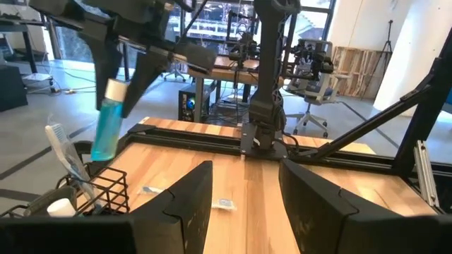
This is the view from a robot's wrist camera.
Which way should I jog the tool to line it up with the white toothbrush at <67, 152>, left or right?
Left!
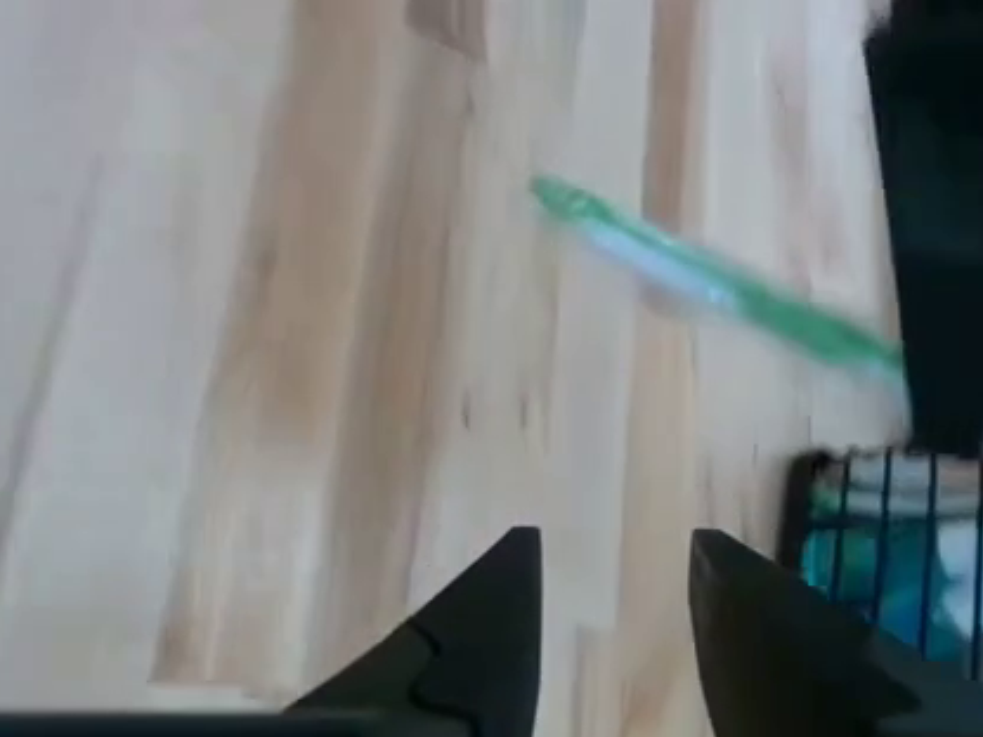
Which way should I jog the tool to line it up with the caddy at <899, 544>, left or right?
Right!
